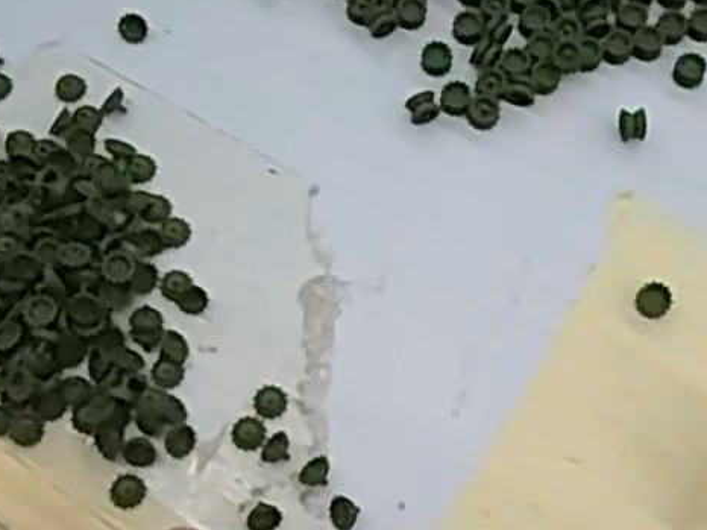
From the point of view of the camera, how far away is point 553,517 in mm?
263

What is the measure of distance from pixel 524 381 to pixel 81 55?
0.495ft

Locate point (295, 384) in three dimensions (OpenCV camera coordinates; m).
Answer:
(-0.015, 0.030, 0.274)

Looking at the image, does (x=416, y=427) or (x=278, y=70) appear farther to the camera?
(x=278, y=70)

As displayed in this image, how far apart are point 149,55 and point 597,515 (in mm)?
172

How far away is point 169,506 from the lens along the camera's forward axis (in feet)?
0.867

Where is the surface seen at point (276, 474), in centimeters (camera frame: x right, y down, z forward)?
(-1.9, 5.1, 26.6)

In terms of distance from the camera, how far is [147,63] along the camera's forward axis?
30.6cm

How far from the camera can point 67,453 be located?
0.267 meters

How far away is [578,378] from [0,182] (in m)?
0.157

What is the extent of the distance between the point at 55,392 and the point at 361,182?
95mm

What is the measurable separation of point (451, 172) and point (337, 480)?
0.287ft

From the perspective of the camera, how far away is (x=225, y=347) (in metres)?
0.278

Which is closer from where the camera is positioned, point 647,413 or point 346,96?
point 647,413

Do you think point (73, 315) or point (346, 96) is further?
point (346, 96)

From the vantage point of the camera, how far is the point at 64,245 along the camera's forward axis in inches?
10.74

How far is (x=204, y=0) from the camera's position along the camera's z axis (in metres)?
0.311

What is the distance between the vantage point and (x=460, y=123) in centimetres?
29.7

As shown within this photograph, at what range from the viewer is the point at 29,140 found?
0.294 m

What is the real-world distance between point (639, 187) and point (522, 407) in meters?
0.069

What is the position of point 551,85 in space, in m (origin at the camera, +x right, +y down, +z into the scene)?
(0.054, -0.049, 0.299)
